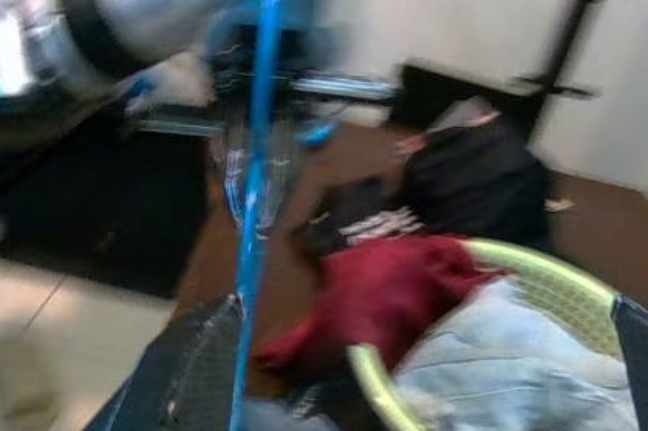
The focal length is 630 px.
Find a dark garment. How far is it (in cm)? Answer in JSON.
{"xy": [388, 285], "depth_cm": 53.2}
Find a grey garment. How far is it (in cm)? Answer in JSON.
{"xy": [501, 377], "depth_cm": 45.8}
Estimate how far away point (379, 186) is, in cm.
74.5
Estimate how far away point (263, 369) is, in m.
0.538
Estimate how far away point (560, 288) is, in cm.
61.0
